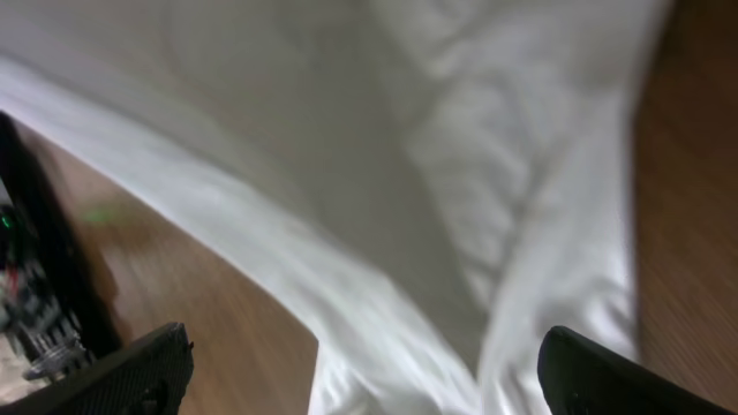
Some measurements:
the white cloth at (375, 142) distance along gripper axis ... 6 in
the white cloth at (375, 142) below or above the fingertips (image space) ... above
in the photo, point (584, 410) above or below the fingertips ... below
